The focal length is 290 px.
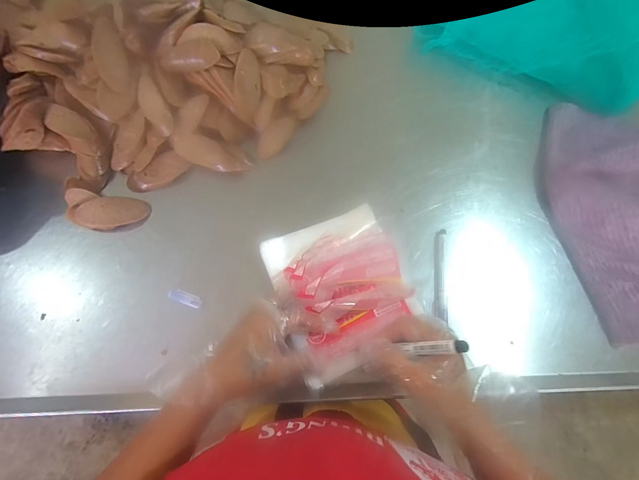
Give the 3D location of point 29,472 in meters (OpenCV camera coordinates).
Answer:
(-0.996, 0.798, 1.006)

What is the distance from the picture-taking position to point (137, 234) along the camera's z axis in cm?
41.3

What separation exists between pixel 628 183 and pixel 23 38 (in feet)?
2.971

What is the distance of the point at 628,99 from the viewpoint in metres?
0.452

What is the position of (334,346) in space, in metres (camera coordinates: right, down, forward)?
(0.017, 0.124, 0.339)

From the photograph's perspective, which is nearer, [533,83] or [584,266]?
[584,266]

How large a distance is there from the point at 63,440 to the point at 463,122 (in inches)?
61.55

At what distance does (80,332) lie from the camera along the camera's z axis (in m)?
0.371

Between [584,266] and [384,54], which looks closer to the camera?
[584,266]

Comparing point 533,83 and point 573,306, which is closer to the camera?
point 573,306

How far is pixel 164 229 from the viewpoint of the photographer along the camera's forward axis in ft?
1.365

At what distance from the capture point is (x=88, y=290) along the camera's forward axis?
15.17 inches

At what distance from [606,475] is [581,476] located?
0.104 m

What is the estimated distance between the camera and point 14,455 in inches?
40.47

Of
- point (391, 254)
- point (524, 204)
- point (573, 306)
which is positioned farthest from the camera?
point (524, 204)

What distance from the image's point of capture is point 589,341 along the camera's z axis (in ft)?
1.218

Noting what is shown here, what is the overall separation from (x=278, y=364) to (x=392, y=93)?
1.536ft

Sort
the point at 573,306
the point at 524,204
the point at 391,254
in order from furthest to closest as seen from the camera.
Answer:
the point at 524,204, the point at 573,306, the point at 391,254

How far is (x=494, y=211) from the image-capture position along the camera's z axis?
42.7cm

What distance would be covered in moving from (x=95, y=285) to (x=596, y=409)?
167.6cm

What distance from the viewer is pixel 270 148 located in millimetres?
451

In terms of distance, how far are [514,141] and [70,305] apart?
26.84 inches

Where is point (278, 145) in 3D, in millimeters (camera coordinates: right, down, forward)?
(-63, -145, 453)
